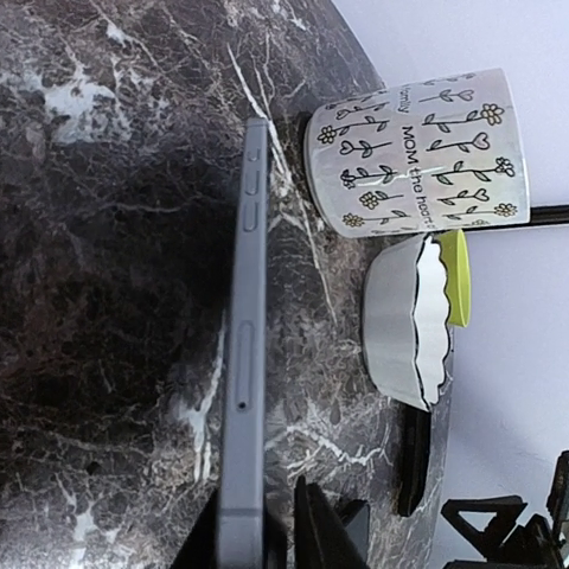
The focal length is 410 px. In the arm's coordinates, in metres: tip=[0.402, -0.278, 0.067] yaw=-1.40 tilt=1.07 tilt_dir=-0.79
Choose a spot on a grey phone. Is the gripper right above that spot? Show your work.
Grey phone: at (242, 456)
Where the gripper would land: (136, 461)
Gap right in the picture ≈ -0.029 m, after correcting for the viewing angle (in raw pixels, the point is right of the landing spot)
Gap up in the picture ≈ 0.022 m
Picture right, in the arm's axes = (cos(yaw), sin(yaw)) = (cos(-1.40), sin(-1.40)) = (0.170, -0.985)
Picture up, in the arm's axes = (-sin(yaw), cos(yaw)) = (0.985, 0.170)
Move = gap right × picture right + gap up × picture up = -0.029 × (0.170, -0.985) + 0.022 × (0.985, 0.170) = (0.017, 0.032) m
Target = tip + move = (0.402, -0.278) + (0.017, 0.032) = (0.419, -0.246) m
Distance to move = √(0.017² + 0.032²) = 0.036 m
Lined up (within 0.02 m)? 0.036 ≥ 0.02, so no
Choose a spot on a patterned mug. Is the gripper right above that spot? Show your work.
Patterned mug: at (416, 157)
Where the gripper would land: (136, 461)
Gap right in the picture ≈ 0.106 m
Gap up in the picture ≈ 0.124 m
Picture right, in the arm's axes = (cos(yaw), sin(yaw)) = (cos(-1.40), sin(-1.40)) = (0.170, -0.985)
Picture up, in the arm's axes = (-sin(yaw), cos(yaw)) = (0.985, 0.170)
Move = gap right × picture right + gap up × picture up = 0.106 × (0.170, -0.985) + 0.124 × (0.985, 0.170) = (0.140, -0.083) m
Target = tip + move = (0.402, -0.278) + (0.140, -0.083) = (0.542, -0.361) m
Distance to move = √(0.140² + (-0.083)²) = 0.163 m
Lined up (within 0.02 m)? 0.163 ≥ 0.02, so no
